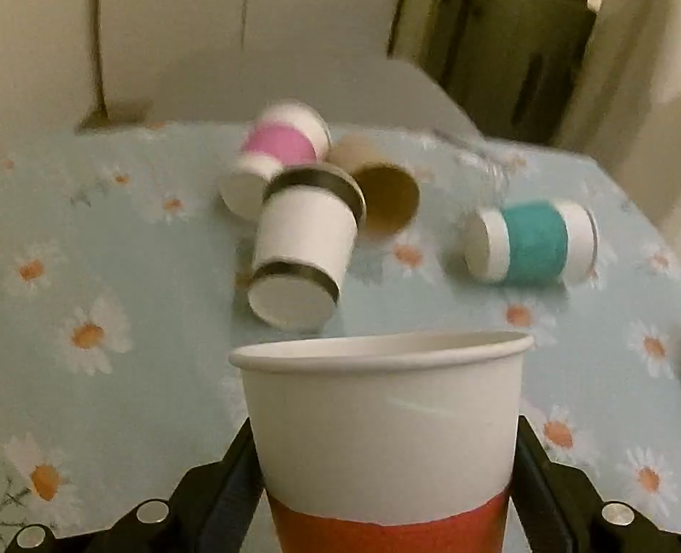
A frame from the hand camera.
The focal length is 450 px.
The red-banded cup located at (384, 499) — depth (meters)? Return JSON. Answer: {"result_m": 0.074}
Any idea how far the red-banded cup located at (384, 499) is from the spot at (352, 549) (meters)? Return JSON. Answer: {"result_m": 0.014}
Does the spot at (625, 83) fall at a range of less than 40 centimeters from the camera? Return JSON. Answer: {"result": false}
